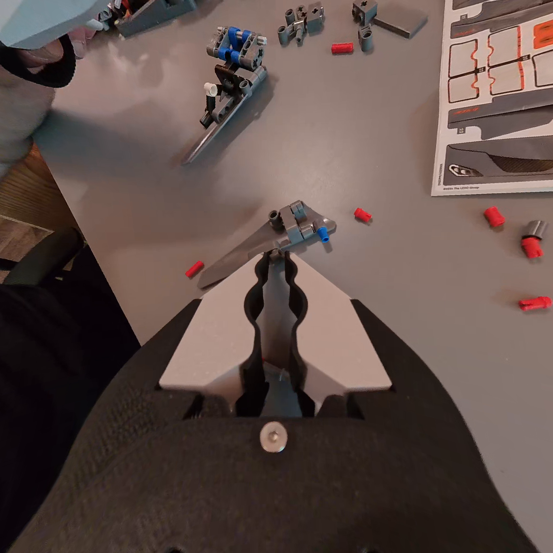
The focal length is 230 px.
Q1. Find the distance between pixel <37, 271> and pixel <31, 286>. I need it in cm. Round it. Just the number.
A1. 22

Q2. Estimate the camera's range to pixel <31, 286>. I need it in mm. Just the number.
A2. 326

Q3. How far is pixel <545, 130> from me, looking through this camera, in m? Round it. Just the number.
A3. 0.12

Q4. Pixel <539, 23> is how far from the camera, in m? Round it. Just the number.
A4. 0.13

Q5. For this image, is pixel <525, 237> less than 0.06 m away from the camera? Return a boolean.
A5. false

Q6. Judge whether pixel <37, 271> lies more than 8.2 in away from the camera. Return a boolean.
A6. true

